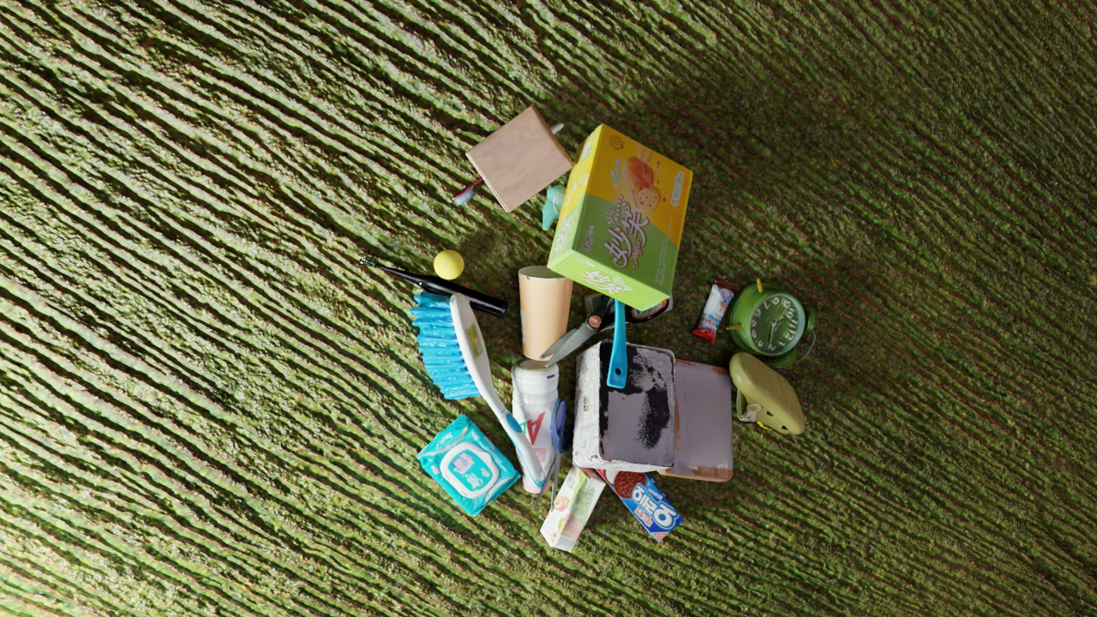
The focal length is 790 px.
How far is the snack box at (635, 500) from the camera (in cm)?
121.4
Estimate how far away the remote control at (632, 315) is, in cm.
117.2
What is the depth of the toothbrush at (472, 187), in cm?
107.7
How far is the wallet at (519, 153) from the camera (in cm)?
106.1
